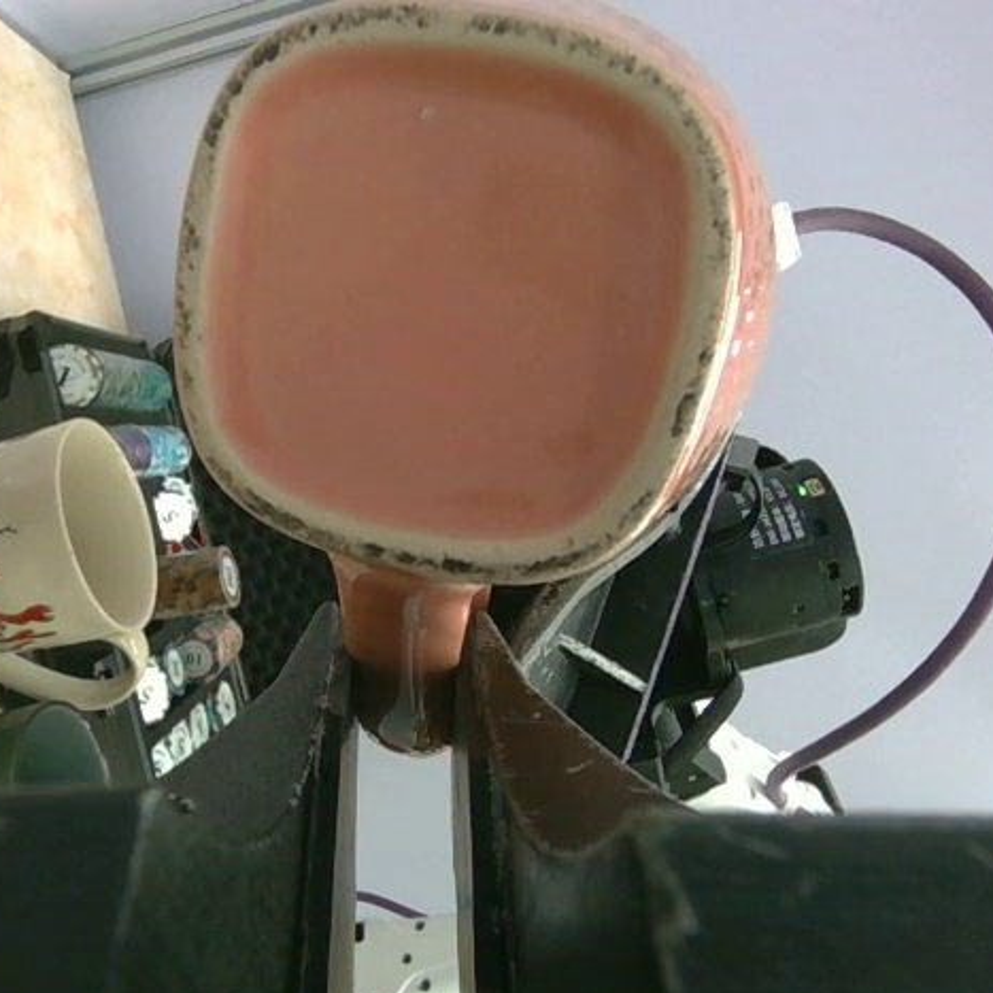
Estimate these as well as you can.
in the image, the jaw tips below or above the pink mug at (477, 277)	below
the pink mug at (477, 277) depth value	9.0 cm
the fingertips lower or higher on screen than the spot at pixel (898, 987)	higher
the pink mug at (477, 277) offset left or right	0.7 cm right
